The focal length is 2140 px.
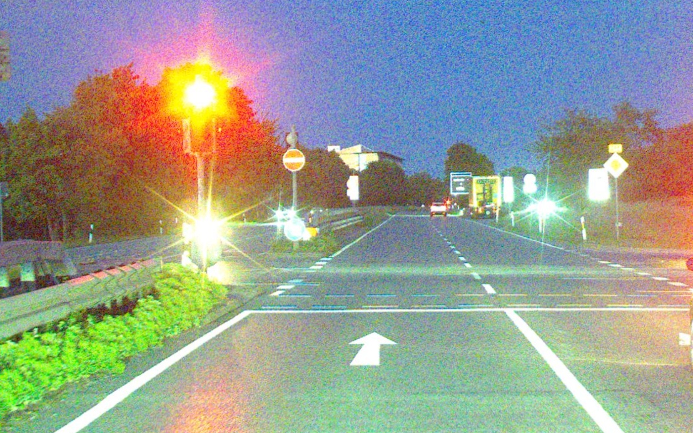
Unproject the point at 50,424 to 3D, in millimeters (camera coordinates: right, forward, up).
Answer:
(-1999, 14541, -1399)

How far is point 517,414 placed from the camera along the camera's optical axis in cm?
1520

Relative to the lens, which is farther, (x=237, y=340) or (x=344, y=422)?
(x=237, y=340)

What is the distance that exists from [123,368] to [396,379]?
2.45 metres

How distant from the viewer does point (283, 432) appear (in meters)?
14.0

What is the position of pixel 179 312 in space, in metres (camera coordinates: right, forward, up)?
(-1.77, 22.82, -1.01)

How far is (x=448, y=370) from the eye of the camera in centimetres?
1902

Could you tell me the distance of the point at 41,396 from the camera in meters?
15.5

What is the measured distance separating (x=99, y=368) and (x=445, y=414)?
3.82 m

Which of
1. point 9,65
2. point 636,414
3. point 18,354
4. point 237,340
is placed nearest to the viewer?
point 636,414

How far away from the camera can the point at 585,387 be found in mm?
17196

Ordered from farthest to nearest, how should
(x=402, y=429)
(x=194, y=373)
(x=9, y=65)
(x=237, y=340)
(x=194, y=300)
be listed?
(x=9, y=65), (x=194, y=300), (x=237, y=340), (x=194, y=373), (x=402, y=429)

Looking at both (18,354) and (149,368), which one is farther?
(149,368)

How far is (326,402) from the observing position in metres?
16.2

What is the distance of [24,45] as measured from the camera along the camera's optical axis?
200 ft

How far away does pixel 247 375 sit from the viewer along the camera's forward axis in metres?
18.4

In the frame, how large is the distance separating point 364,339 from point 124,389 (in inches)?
234

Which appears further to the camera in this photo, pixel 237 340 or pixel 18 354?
pixel 237 340

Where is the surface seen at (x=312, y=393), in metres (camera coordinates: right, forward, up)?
(-0.26, 16.68, -1.37)

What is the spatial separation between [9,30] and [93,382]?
148ft

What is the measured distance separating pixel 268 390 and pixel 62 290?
268 centimetres

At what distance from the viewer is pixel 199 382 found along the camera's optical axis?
17.8 m

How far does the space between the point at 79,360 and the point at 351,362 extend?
372cm
